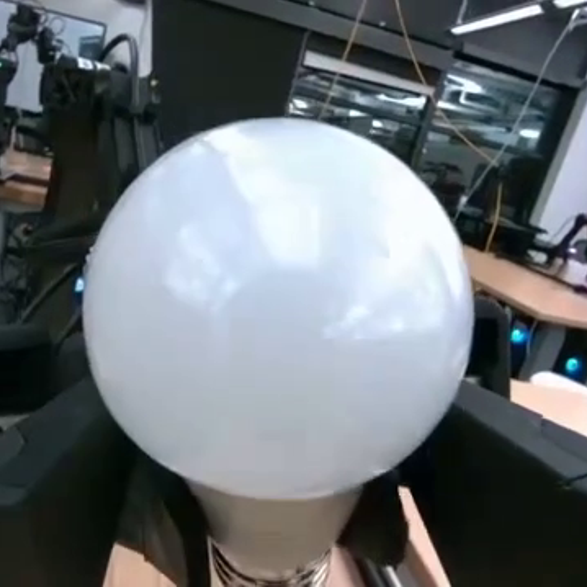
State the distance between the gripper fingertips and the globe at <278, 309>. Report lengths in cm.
Roughly 5.2 cm.
